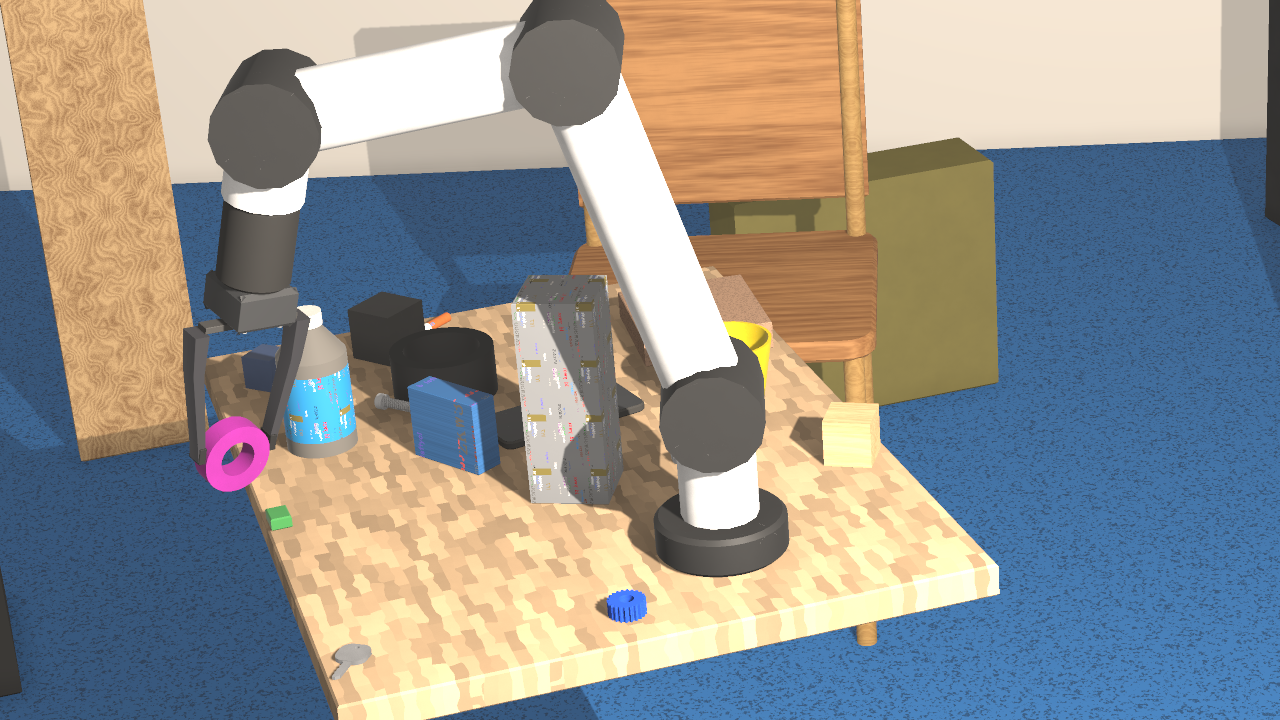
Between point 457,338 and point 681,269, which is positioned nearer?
point 681,269

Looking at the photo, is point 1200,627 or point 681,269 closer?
point 681,269

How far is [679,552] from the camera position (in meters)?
2.229

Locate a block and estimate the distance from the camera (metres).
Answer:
[851,434], 2.389 metres

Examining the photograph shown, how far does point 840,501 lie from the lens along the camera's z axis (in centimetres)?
234.1

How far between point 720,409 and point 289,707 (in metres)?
1.611

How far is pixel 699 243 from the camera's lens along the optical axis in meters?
3.844

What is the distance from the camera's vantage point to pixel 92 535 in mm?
4159

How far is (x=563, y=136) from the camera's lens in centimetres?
210.9

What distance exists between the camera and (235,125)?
81.50 inches

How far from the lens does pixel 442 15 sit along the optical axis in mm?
5494

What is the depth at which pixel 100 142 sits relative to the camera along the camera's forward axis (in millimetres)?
4225

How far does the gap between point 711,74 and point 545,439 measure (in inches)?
58.79

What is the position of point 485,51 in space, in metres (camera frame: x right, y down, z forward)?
(-0.121, -0.242, 2.077)

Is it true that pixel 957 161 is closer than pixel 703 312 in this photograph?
No

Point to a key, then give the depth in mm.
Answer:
(350, 657), 2143 mm

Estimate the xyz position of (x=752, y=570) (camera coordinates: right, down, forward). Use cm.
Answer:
(9.5, 17.7, 222.8)

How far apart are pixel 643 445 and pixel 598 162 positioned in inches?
17.44

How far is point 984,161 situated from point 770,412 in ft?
6.014
